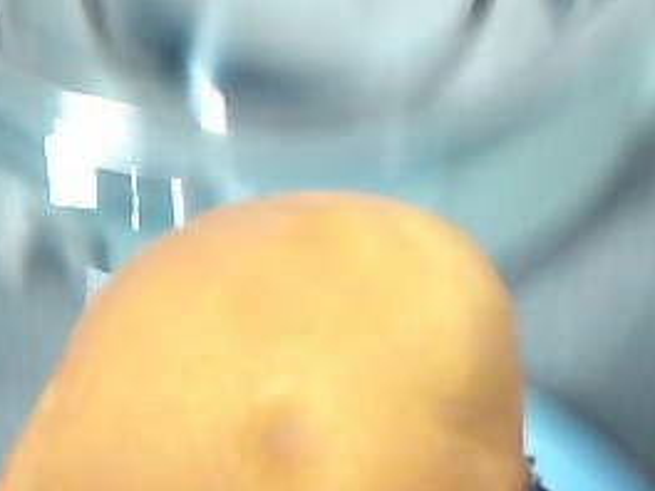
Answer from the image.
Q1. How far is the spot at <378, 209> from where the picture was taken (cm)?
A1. about 12.4 cm

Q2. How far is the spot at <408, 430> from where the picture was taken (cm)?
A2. about 10.3 cm

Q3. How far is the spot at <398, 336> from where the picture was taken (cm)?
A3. about 10.9 cm

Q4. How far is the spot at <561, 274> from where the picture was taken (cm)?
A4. about 36.1 cm

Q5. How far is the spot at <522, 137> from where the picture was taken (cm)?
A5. about 25.8 cm

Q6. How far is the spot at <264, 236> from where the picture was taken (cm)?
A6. about 11.8 cm

